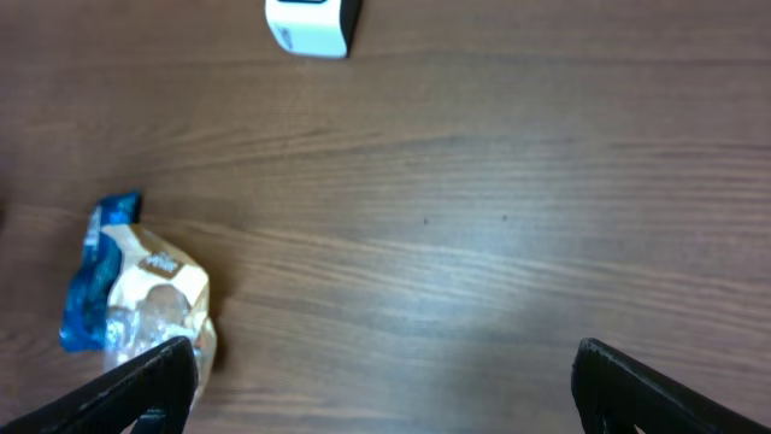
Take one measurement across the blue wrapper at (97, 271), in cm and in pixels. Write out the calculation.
True size ~ 18.2 cm
Edge pixels: (76, 351), (119, 195)
Size in the image = sqrt((119 - 76)**2 + (351 - 195)**2) = 162 px
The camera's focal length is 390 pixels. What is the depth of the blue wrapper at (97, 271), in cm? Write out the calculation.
Distance = focal length * true size / size in the image = 390 * 18.2 / 162 = 43.8 cm
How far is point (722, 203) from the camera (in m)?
0.343
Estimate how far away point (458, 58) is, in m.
0.430
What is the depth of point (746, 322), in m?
0.322
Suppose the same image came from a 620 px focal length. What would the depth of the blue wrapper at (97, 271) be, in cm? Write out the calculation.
Distance = focal length * true size / size in the image = 620 * 18.2 / 162 = 69.7 cm
